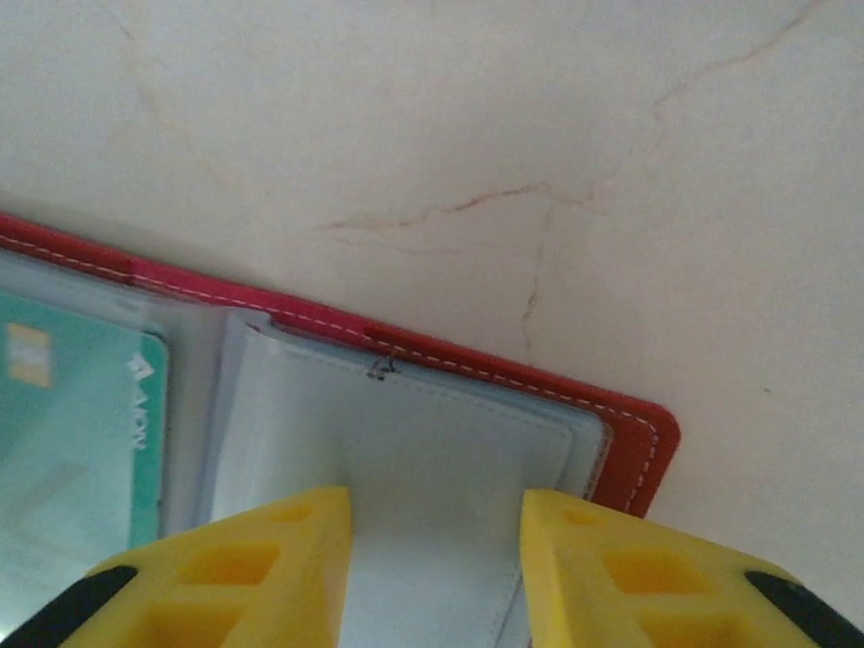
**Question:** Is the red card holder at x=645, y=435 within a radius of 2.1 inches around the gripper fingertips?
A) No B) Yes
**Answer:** B)

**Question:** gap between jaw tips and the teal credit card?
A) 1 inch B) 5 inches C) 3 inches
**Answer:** C)

